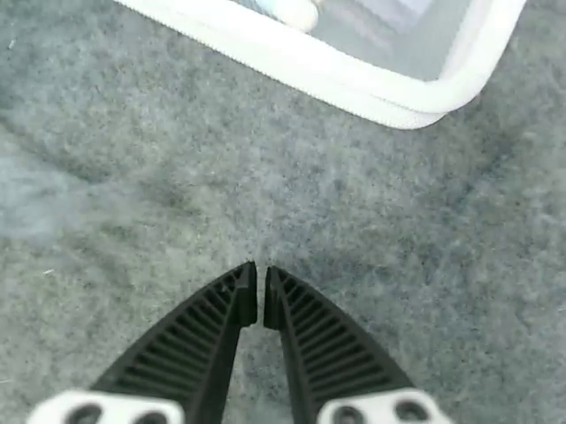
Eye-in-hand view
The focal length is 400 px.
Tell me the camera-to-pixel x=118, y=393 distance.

8.2 cm

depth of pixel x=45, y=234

13.4 cm

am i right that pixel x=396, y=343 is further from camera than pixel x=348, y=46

No

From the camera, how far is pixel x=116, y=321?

13.2 cm

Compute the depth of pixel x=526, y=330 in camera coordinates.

14.6 cm

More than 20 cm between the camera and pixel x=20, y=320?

No

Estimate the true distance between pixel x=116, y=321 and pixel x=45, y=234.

3.8 cm

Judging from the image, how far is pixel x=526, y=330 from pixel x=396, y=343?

5.1 cm

